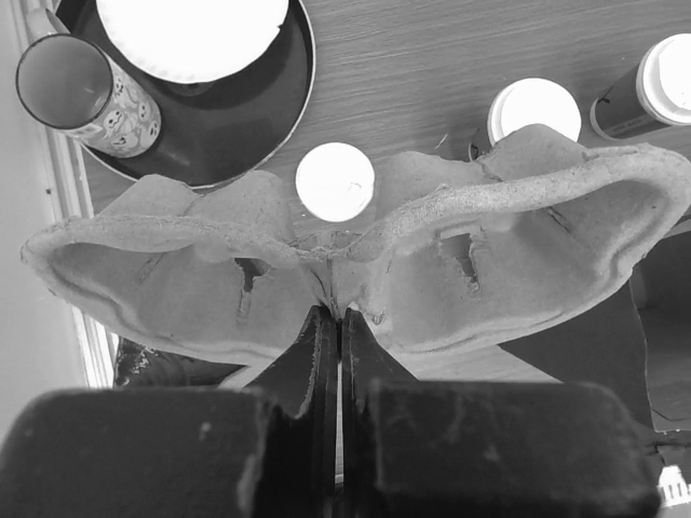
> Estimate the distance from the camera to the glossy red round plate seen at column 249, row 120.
Approximately 50.2 centimeters.
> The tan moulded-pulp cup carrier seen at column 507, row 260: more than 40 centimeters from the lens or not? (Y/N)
N.
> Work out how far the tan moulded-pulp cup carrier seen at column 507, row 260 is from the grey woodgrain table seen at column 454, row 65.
Approximately 42.6 centimeters.
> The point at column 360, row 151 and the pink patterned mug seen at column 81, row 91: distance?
Approximately 28.0 centimeters.
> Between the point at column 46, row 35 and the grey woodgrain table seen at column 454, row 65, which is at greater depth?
The grey woodgrain table seen at column 454, row 65.
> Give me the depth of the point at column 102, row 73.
Approximately 38.4 centimeters.
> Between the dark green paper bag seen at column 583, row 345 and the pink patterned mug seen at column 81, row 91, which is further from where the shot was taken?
The pink patterned mug.
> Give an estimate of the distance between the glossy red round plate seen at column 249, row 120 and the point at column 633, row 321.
Approximately 43.1 centimeters.
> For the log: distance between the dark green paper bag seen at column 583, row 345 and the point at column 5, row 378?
Approximately 53.0 centimeters.
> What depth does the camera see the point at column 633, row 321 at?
Approximately 26.5 centimeters.
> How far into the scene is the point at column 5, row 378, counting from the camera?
Approximately 41.8 centimeters.
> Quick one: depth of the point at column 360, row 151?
Approximately 48.8 centimeters.
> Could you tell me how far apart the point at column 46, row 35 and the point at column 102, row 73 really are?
Approximately 6.2 centimeters.
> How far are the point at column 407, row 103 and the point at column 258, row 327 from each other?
Approximately 42.8 centimeters.
